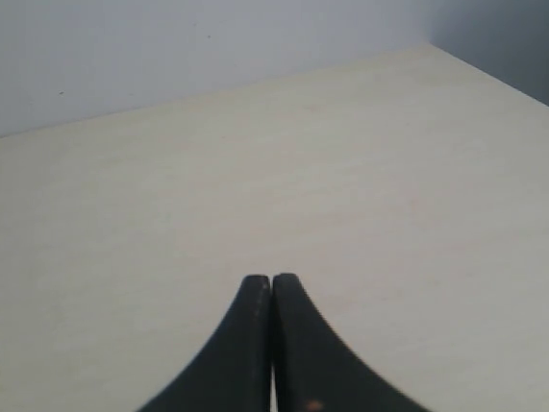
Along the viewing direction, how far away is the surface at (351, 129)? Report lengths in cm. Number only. 53.8
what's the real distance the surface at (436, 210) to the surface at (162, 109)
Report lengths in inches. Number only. 15.9
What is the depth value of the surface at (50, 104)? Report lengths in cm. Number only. 63.9
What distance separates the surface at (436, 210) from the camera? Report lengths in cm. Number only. 40.8
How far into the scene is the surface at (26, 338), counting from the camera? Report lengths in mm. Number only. 342
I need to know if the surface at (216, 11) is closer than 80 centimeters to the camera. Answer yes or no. yes
